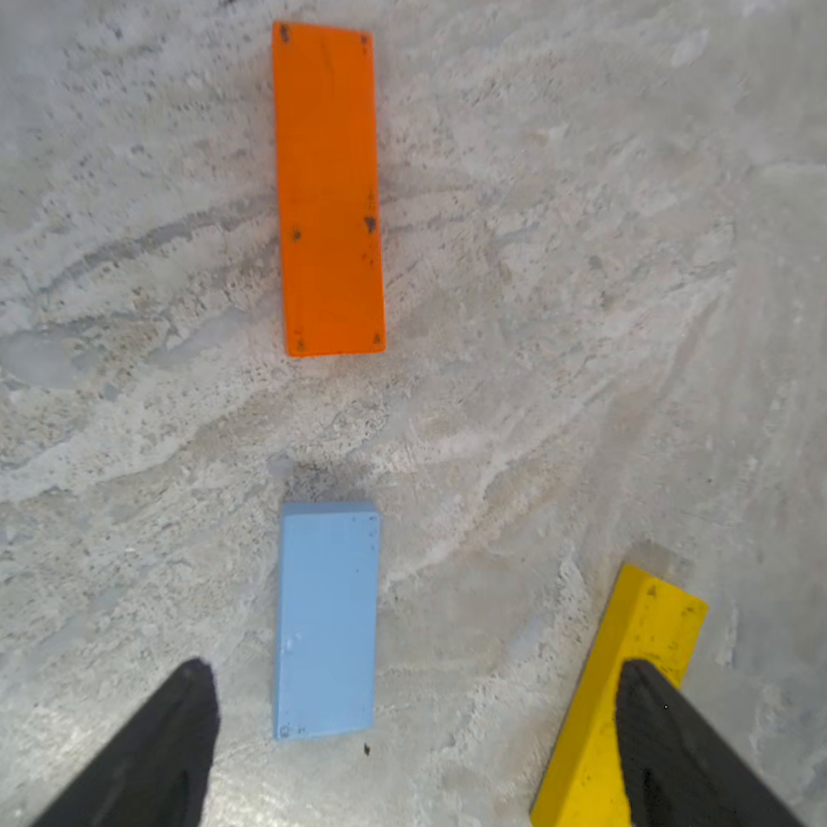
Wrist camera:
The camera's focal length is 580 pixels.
[INFO] depth of the longer orange block at (328, 189): 16.7 centimetres.
[INFO] the longer orange block at (328, 189) ↔ the light blue block at (328, 620) distance: 11.6 centimetres.
[INFO] range to the light blue block at (328, 620): 16.8 centimetres.
[INFO] the light blue block at (328, 620)_width: 2.9 centimetres.
